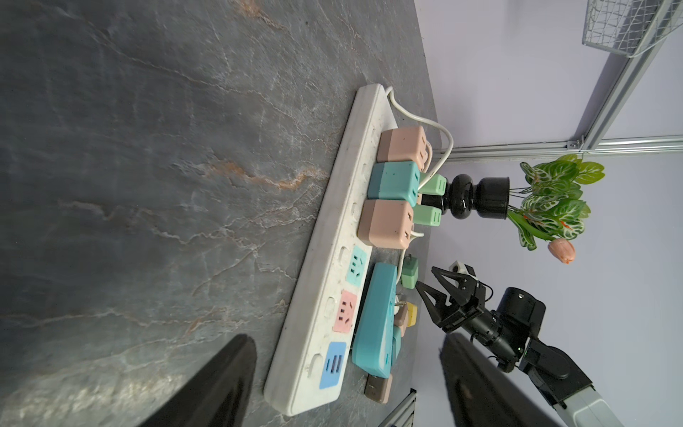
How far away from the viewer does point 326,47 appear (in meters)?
0.23

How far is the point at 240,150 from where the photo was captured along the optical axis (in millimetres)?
154

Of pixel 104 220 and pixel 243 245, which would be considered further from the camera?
pixel 243 245

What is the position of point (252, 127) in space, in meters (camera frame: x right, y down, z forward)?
(-0.062, -0.052, 0.160)

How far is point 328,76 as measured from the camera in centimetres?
23.0

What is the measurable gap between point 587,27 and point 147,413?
0.61 m

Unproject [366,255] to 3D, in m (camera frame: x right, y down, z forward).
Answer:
(0.024, 0.045, 0.258)

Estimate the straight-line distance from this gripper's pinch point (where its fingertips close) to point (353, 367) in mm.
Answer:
262

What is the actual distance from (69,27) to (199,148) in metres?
0.06

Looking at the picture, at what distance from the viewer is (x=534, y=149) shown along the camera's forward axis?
0.73 metres

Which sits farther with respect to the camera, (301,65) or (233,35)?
(301,65)

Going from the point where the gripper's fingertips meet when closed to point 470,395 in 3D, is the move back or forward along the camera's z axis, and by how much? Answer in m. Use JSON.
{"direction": "back", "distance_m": 0.024}

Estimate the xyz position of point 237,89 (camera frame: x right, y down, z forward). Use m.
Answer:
(-0.067, -0.071, 0.150)

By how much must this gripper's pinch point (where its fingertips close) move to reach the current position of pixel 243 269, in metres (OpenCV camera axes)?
(-0.068, -0.013, 0.066)

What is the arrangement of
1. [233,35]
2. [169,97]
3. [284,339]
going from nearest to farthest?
1. [169,97]
2. [233,35]
3. [284,339]

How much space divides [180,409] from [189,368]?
0.09 m

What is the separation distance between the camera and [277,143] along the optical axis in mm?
180

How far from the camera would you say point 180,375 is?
130 millimetres

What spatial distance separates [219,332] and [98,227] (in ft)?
0.28

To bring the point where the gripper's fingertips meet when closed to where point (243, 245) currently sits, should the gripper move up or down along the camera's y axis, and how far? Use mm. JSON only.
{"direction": "up", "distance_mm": 29}

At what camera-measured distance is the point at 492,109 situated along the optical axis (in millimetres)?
662

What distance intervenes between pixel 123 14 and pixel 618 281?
93.2 centimetres

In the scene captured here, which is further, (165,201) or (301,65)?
(301,65)

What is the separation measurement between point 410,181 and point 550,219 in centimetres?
41.5

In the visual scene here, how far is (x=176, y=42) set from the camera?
0.393 ft

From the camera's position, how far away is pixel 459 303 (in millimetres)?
432

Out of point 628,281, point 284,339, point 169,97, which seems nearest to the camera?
point 169,97
